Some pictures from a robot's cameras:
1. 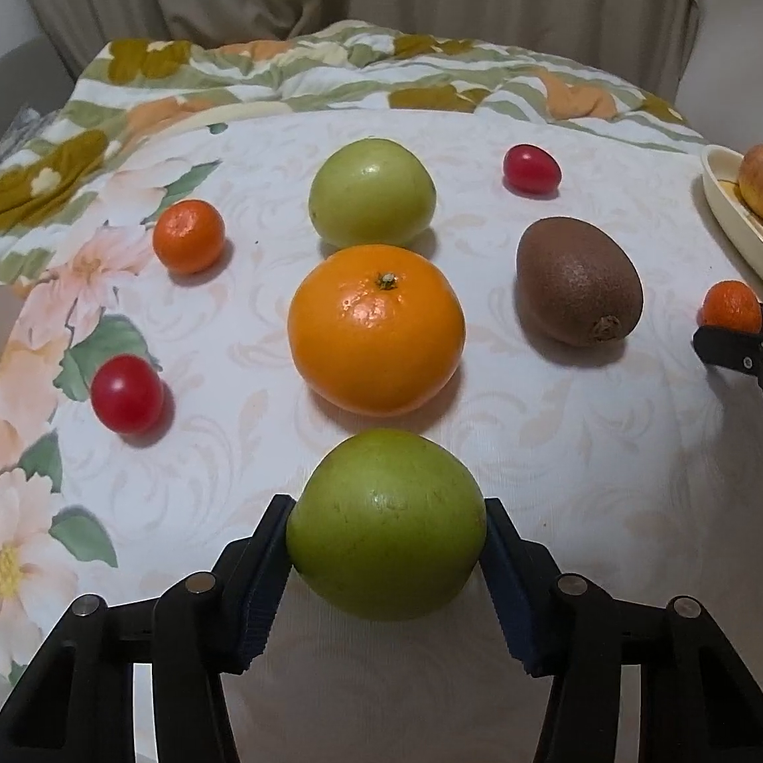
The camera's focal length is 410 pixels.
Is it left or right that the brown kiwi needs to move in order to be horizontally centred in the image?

Left

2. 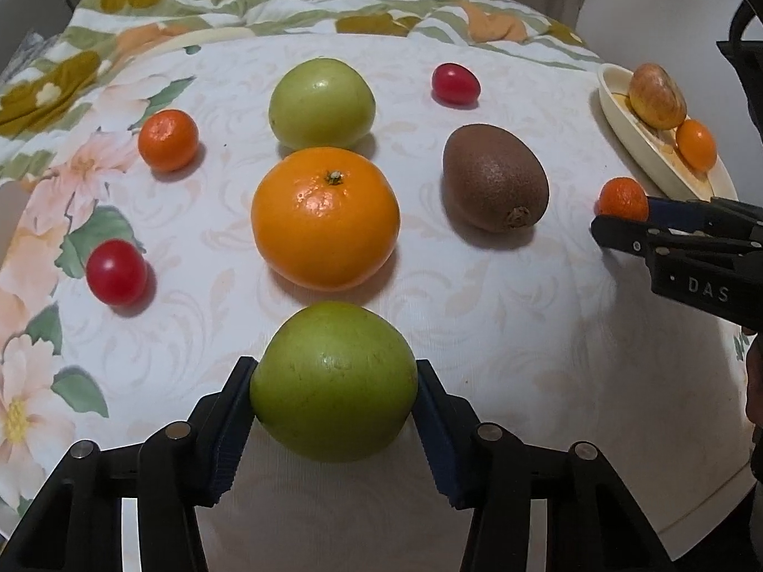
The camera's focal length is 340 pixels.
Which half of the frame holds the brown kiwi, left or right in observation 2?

Right

